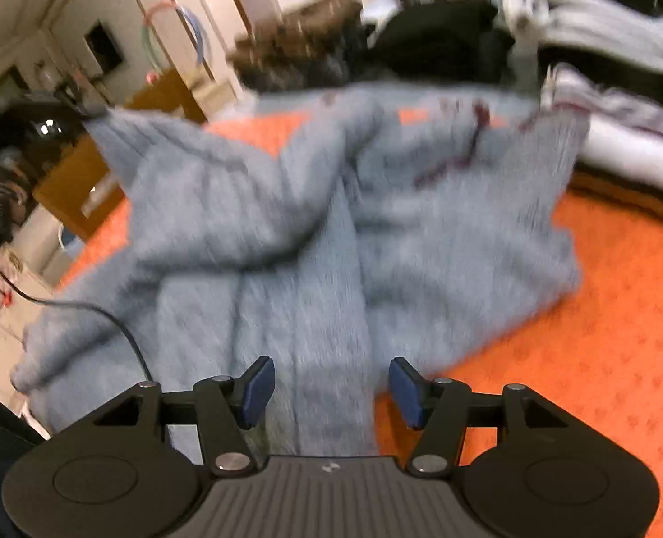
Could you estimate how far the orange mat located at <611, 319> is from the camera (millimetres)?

approximately 166 mm

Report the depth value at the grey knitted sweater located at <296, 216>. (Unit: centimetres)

approximately 19 cm

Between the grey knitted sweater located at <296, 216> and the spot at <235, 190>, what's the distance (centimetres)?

approximately 5 cm

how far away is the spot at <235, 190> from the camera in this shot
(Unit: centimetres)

approximately 21 cm

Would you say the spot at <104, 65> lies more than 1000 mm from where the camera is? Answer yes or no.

yes

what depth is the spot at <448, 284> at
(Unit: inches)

approximately 7 in

